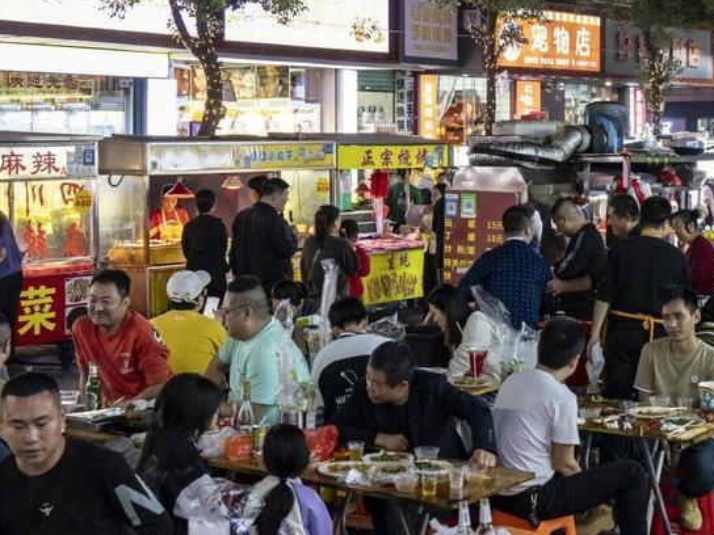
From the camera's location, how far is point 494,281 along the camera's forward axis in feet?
40.3

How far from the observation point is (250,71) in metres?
27.5

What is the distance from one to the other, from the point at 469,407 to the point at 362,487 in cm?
92

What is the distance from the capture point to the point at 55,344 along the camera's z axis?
59.5ft

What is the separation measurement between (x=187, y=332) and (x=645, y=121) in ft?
98.2

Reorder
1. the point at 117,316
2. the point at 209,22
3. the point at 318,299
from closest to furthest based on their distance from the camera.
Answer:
the point at 117,316 < the point at 318,299 < the point at 209,22

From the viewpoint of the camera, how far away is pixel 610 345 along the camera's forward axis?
11.5 m

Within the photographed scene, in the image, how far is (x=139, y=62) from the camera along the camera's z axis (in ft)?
80.6

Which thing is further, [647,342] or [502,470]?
[647,342]

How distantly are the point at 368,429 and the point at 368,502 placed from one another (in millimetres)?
771

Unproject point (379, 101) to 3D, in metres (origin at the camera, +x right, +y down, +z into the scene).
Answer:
(0.50, -3.57, 30.51)

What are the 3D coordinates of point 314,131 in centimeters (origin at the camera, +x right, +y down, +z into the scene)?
(-85, -276, 2889)

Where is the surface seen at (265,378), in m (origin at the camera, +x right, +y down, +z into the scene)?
(-0.58, 0.71, 9.17)

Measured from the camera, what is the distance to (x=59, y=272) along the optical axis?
58.3 feet

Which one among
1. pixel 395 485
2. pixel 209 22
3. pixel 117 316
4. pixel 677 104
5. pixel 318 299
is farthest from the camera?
pixel 677 104

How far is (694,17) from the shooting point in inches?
1341

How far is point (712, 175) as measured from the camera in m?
20.5

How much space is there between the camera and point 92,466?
6.08 m

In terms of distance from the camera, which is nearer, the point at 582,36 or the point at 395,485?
the point at 395,485

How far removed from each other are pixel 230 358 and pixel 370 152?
12.6 metres

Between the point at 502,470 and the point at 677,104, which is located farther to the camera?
the point at 677,104

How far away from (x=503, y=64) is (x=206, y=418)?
83.3 ft

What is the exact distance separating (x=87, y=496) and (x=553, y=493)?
3.01 metres
